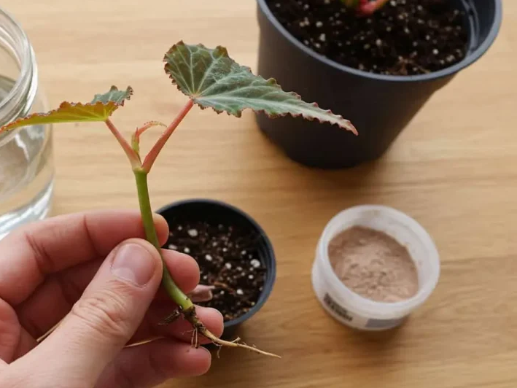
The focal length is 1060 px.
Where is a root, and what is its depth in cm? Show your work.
Position in the image: (214, 338)
Edge pixels: (182, 315), (280, 357)
Apparent size = √((280 - 182)² + (357 - 315)²) = 107 px
True size ≈ 4.2 cm
Depth = focal length · true size / apparent size = 1060 · 4.2 / 107 = 41.6 cm
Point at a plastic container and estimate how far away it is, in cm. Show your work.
Position in the image: (235, 221)
Edge pixels: (199, 198), (265, 303)
Apparent size = √((265 - 199)² + (303 - 198)²) = 124 px
True size ≈ 5.8 cm
Depth = focal length · true size / apparent size = 1060 · 5.8 / 124 = 49.6 cm
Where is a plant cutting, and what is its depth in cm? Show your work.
Position in the image: (203, 92)
Edge pixels: (168, 319), (224, 50)
Apparent size = √((224 - 168)² + (319 - 50)²) = 275 px
True size ≈ 10.1 cm
Depth = focal length · true size / apparent size = 1060 · 10.1 / 275 = 38.9 cm
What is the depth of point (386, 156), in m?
0.545
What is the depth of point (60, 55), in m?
0.564
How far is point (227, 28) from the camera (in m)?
0.577
